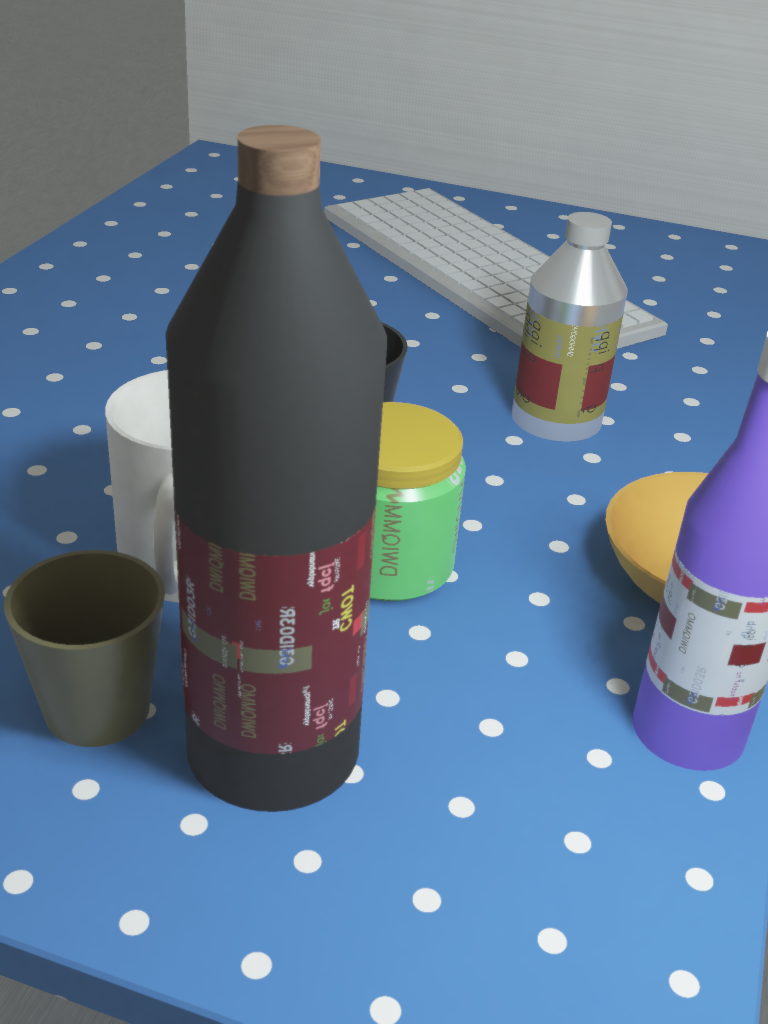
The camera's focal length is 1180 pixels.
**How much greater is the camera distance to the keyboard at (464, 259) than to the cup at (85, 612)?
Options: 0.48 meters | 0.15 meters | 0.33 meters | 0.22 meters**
0.48 meters

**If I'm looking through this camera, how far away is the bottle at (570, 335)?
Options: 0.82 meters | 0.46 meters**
0.82 meters

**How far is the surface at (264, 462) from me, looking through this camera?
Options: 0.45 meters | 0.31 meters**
0.45 meters

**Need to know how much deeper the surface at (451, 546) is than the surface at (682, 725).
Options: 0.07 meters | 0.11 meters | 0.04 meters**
0.11 meters

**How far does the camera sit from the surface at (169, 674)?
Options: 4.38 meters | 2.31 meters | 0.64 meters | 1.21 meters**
0.64 meters

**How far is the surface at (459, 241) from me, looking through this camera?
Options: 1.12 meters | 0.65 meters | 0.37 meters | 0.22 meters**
1.12 meters

